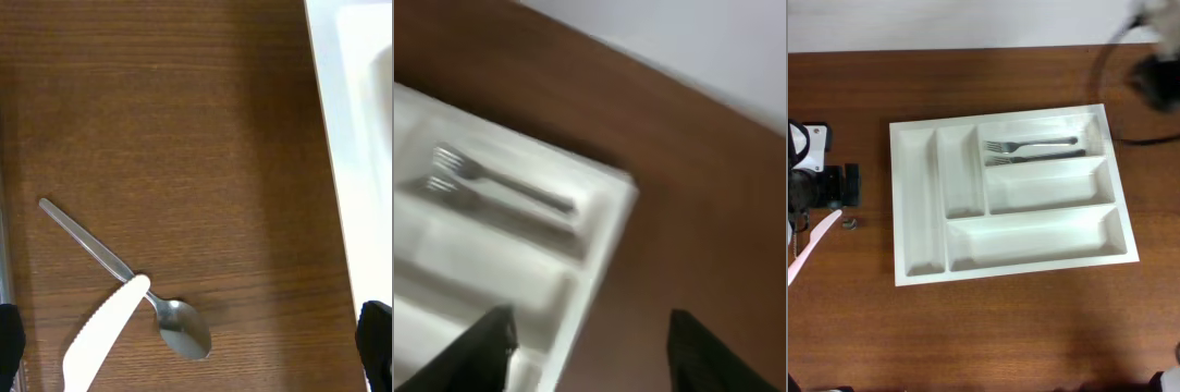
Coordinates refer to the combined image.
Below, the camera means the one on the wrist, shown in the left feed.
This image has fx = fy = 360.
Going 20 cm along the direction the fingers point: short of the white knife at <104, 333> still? No.
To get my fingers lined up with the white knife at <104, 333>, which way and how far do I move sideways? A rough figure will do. Left by 5 cm.
